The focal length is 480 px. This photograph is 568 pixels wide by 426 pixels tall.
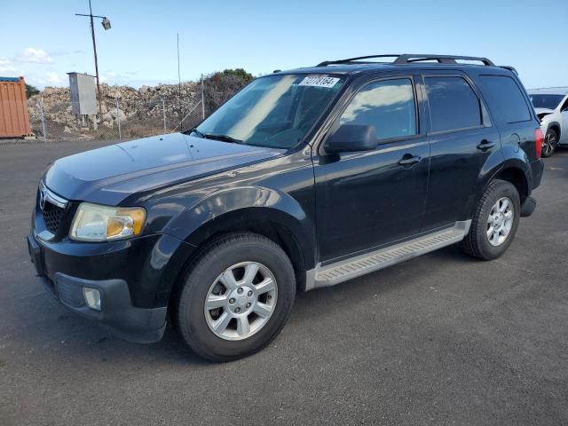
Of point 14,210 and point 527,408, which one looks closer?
point 527,408

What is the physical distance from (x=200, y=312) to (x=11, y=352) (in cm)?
139

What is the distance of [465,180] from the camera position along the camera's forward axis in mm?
4344

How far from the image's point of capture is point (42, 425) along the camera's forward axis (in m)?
2.47

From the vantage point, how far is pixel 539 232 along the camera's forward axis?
19.4ft

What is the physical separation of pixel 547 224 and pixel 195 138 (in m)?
4.86

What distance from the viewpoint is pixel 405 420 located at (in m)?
2.52

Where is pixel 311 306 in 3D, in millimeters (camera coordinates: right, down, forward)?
(228, 765, 3889)

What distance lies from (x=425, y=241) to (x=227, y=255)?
2032 mm

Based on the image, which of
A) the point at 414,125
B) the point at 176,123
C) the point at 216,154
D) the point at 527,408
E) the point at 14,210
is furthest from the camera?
the point at 176,123

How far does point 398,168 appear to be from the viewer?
3752 mm

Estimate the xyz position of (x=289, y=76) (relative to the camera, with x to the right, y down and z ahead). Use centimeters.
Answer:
(5, -118, 414)

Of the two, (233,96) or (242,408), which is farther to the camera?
(233,96)

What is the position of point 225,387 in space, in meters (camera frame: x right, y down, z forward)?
(-0.34, 1.03, 2.82)

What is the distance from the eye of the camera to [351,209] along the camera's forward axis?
3.52 m

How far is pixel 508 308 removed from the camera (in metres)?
3.82

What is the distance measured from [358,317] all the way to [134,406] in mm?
1774

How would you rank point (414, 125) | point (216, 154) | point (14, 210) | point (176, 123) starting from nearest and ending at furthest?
point (216, 154)
point (414, 125)
point (14, 210)
point (176, 123)

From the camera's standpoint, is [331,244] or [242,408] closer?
[242,408]

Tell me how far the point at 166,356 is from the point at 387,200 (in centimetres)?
199

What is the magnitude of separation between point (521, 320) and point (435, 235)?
1.03m

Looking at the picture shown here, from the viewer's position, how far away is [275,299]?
3188mm

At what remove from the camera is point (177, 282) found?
2.87m
